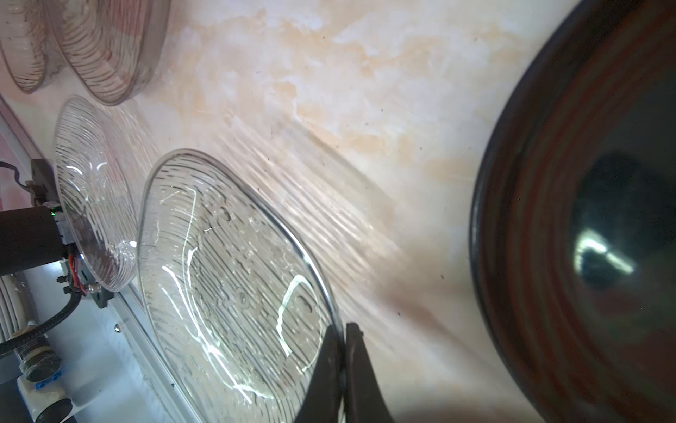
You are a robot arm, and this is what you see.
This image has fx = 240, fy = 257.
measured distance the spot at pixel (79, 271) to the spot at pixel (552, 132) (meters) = 0.434
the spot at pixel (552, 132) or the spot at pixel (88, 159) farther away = spot at pixel (88, 159)
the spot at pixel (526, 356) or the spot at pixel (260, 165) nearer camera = spot at pixel (526, 356)
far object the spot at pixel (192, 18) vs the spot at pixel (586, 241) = spot at pixel (192, 18)
